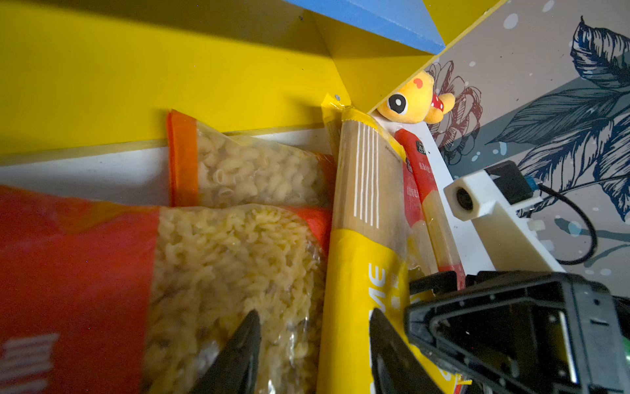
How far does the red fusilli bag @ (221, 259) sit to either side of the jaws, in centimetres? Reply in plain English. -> With respect to the gripper tips, the lateral displacement of the red fusilli bag @ (221, 259) is 4 centimetres to the left.
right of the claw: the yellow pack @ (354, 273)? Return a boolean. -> True
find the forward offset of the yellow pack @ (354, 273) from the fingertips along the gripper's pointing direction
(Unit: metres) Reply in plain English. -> Moving straight along its axis, the tool tip reaches the level of the yellow pack @ (354, 273) after 0.04 metres.
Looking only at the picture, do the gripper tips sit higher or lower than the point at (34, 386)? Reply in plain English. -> The gripper tips are higher in the picture.
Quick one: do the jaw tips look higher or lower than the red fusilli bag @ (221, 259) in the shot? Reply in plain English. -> The jaw tips are lower in the shot.
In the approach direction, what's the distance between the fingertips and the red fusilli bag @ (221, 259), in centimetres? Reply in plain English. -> Along the tool axis, the red fusilli bag @ (221, 259) sits beyond the tool tip by 2 centimetres.
